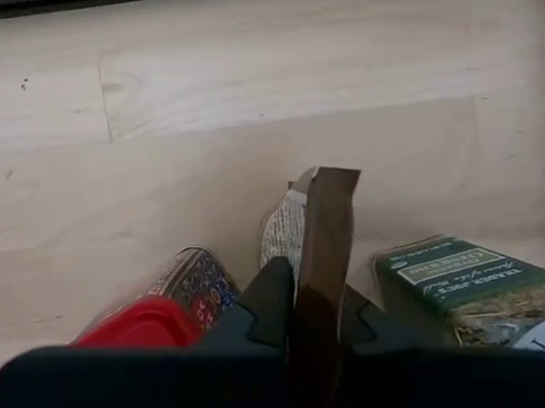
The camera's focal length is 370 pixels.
Q1. Give me the depth of the surface at (477,68). Tell me briefly.
A1. Looks like 18 cm.

Q2. Give me the range from the camera to the red box at (156,312). Answer in a sentence.
A2. The depth is 10 cm.

Q3. Out of the green-lidded jar at (484,288) and the surface at (266,138), which one is the farther away? Answer in a sentence.
A3. It's the surface at (266,138).

Q4. Could you tell me how far apart the red box at (156,312) and the green-lidded jar at (484,288) really are? Tell me briefly.
A4. approx 10 cm

